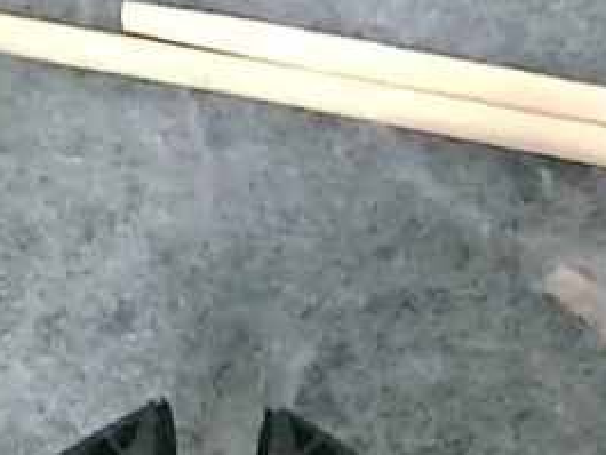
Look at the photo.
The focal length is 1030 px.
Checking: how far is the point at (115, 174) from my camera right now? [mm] 153 mm
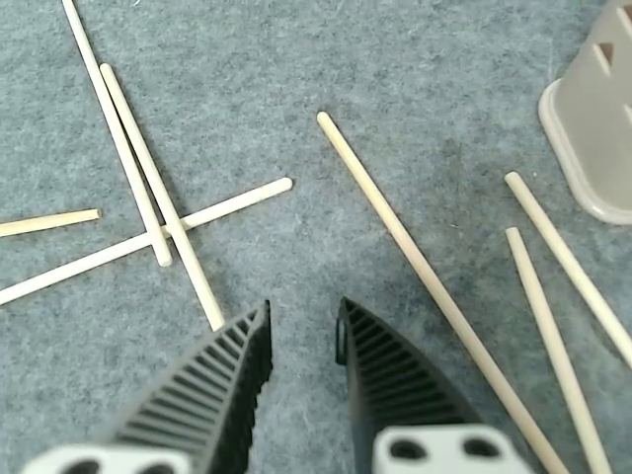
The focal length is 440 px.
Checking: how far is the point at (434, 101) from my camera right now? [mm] 201 mm
